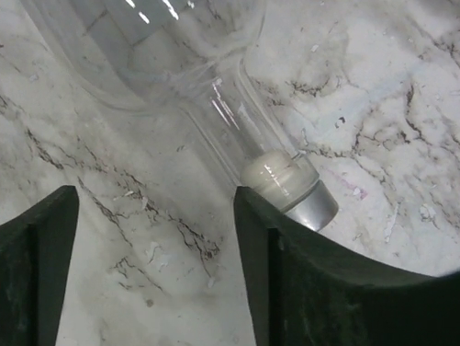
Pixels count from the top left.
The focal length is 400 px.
> so is the bottle at (187, 28) left of the tool tip or what
Reply YES or NO.
NO
> How deep is the bottle at (187, 28) relative to the fingertips, in the gripper's pointing direction in mm? Leave out the unit.
102
